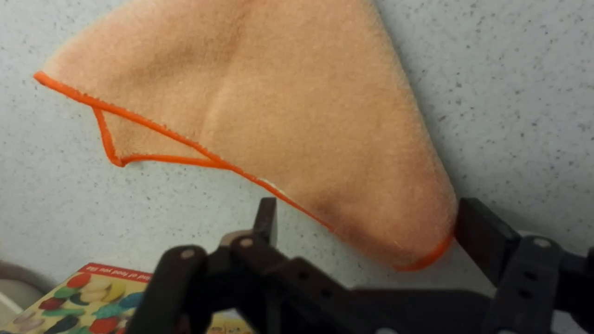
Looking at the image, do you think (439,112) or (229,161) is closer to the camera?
(439,112)

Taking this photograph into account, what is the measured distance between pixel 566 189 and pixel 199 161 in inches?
7.74

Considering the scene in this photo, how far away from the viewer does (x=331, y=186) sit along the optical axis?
7.21 inches

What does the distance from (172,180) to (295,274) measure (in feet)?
0.518

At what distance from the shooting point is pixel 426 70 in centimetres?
16.5

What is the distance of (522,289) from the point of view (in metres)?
0.086

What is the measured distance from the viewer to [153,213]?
0.239m

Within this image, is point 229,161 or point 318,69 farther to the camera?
point 229,161

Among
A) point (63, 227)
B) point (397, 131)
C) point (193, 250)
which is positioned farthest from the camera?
point (63, 227)

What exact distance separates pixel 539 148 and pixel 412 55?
2.96 inches

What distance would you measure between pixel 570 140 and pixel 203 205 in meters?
0.205

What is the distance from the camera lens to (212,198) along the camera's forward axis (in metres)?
0.222

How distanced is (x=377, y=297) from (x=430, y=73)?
118 millimetres

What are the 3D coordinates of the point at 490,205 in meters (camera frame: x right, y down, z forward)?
(0.100, 0.019, 0.178)

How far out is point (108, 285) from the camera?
243 mm

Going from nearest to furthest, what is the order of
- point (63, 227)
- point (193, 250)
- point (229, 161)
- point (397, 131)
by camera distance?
1. point (193, 250)
2. point (397, 131)
3. point (229, 161)
4. point (63, 227)

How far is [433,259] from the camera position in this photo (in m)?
0.174

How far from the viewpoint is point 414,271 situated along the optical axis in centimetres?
18.4

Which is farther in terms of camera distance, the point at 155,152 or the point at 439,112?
the point at 155,152

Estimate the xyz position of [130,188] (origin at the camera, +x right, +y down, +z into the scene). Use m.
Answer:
(-0.117, 0.014, 0.237)

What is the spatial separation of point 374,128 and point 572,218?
108 mm

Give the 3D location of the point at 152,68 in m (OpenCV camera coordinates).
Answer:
(-0.077, -0.053, 0.180)

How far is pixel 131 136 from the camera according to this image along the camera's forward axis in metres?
0.209
